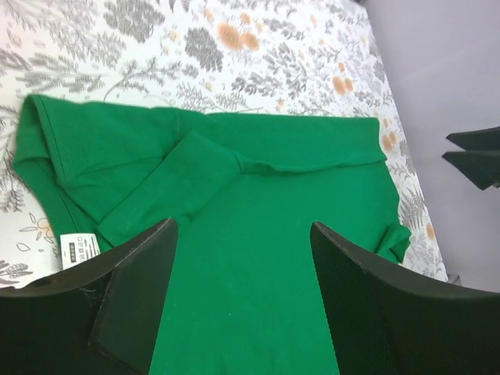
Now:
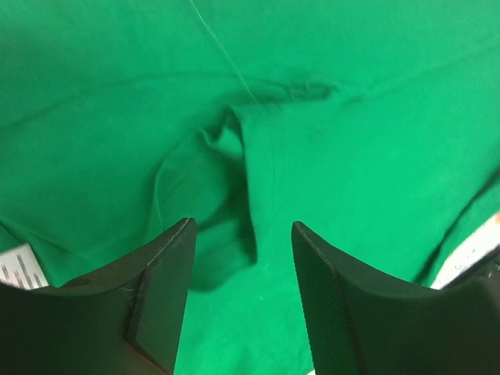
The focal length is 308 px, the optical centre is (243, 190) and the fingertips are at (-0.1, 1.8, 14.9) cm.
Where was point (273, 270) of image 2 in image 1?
[236, 288]
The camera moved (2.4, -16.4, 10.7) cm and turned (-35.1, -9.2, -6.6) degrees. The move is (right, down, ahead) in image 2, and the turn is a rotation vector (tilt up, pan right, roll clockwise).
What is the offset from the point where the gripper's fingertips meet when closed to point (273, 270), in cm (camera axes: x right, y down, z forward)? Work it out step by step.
In image 1: (236, 288)
Lens distortion: small
With the camera's turn undone = (236, 288) rotated by (35.1, 9.2, 6.6) degrees = (287, 95)
Parallax in y = 95 - 270 = -175 px
Pixels from centre = 95 - 190 = -95 px
Depth = (focal length · move down - pixels from centre · move ahead) / parallax = (308 · (-16.4) - (-95) · 10.7) / (-175) = (-5051.2 - (-1016.5)) / (-175) = -4034.7 / (-175) = 23.1 cm
Right of the camera = (x - centre x) · depth / focal length = (273 - 243) · 23.1 / 308 = 2.2 cm
Down from the camera = (y - centre y) · depth / focal length = (270 - 190) · 23.1 / 308 = 6.0 cm
Offset = (right, down, depth) - fingertips = (2.2, 6.0, 23.1) - (-0.1, 1.8, 14.9) = (2.3, 4.2, 8.2) cm
Between the fingers? no
